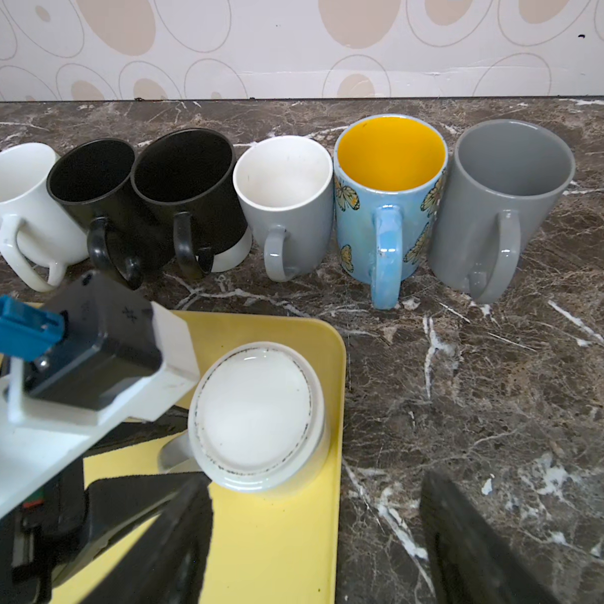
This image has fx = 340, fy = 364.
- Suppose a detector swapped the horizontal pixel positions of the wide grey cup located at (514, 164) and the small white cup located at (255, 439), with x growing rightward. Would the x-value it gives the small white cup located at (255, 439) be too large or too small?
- Too large.
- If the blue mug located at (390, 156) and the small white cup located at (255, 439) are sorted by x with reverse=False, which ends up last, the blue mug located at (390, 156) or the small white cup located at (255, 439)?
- The blue mug.
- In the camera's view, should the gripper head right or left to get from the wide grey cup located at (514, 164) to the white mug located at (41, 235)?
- Left.
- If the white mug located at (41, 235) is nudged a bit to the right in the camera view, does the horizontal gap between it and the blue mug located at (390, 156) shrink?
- Yes.
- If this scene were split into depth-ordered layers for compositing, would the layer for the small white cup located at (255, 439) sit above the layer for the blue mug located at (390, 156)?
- Yes.
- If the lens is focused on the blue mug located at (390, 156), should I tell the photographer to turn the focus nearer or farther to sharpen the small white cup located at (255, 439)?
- Nearer.
